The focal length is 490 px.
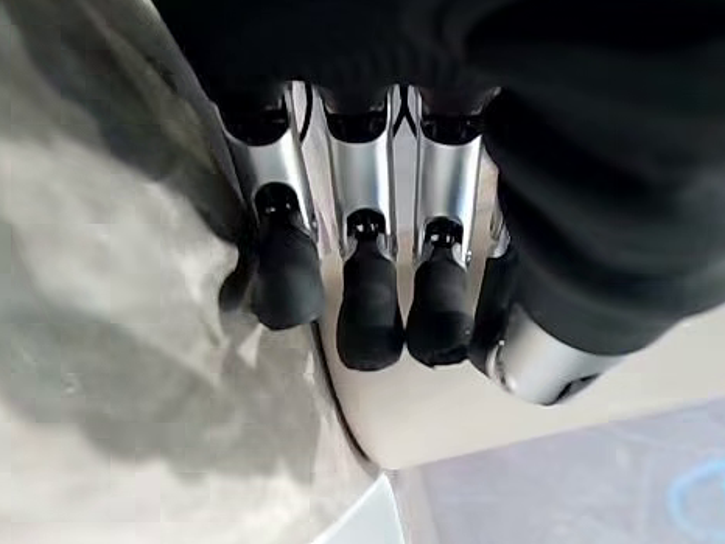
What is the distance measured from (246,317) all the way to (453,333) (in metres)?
0.051

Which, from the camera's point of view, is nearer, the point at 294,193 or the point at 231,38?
the point at 231,38

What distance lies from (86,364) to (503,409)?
0.127 metres

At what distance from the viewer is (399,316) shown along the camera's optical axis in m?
0.133

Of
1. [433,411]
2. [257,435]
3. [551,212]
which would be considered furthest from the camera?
[433,411]

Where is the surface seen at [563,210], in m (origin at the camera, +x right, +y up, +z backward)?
(0.025, 0.008, -0.059)

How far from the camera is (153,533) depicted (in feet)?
0.241

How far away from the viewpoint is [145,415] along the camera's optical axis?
0.257 ft

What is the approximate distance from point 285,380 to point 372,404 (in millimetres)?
42

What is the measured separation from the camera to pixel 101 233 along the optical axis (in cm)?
8.1

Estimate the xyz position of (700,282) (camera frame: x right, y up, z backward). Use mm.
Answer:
(43, -1, -58)

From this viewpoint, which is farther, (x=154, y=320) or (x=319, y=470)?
(x=319, y=470)

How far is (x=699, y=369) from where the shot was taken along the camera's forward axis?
5.86 inches

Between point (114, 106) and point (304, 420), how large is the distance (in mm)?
91

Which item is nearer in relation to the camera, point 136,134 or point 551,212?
point 551,212

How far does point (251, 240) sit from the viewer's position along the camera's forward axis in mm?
137

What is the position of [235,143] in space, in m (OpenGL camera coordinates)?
(-0.027, 0.027, -0.113)

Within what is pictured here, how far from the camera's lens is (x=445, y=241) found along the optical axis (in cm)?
13.9

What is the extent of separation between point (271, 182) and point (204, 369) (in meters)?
0.046

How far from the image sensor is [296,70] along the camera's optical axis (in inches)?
2.98

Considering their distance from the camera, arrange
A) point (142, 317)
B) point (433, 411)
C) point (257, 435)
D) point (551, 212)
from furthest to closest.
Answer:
point (433, 411)
point (257, 435)
point (142, 317)
point (551, 212)

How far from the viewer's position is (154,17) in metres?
0.112
